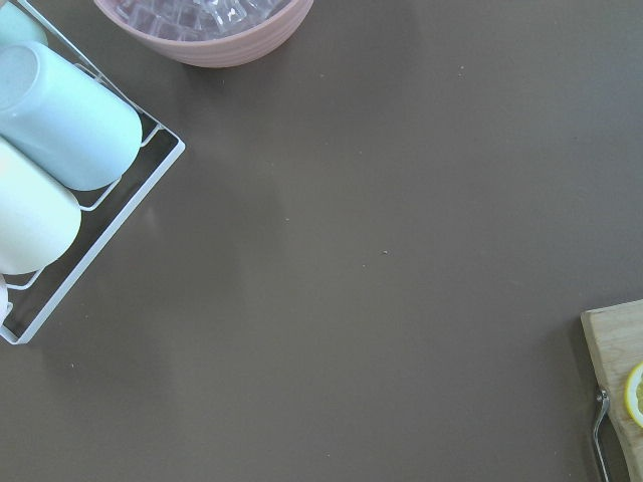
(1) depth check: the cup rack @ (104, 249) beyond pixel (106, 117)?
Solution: Yes.
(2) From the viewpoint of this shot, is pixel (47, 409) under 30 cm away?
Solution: No.
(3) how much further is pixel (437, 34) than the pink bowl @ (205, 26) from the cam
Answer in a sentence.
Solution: In this image, pixel (437, 34) is behind the pink bowl @ (205, 26) by roughly 5.7 cm.
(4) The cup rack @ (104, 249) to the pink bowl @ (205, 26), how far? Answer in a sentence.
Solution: The distance separating the cup rack @ (104, 249) and the pink bowl @ (205, 26) is roughly 20.9 cm.
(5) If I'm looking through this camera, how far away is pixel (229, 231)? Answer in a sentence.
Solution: The photo places pixel (229, 231) at a depth of 41.3 cm.
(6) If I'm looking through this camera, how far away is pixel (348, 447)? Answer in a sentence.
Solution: From the look of it, pixel (348, 447) is 38.1 cm from the camera.
